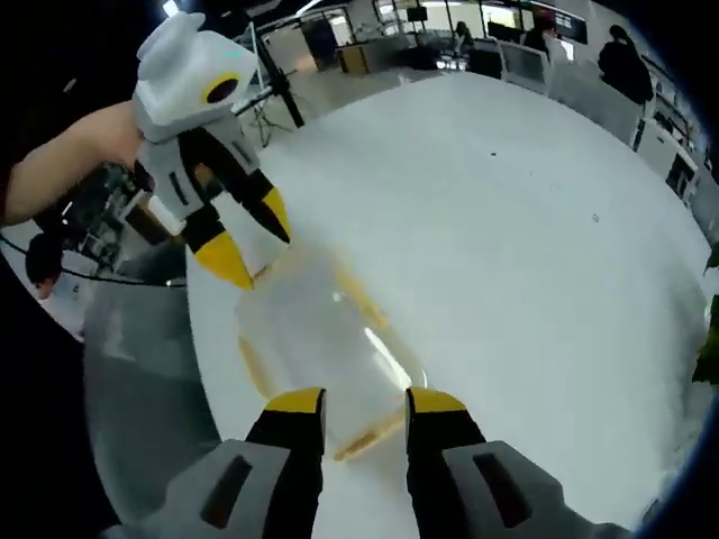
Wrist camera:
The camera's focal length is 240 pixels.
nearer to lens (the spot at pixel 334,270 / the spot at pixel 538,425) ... The spot at pixel 538,425.
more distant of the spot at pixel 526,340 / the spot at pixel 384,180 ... The spot at pixel 384,180.
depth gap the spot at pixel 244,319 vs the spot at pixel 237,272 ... 141 millimetres.
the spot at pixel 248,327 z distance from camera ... 280 millimetres.
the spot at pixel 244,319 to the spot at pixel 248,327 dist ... 16 millimetres.
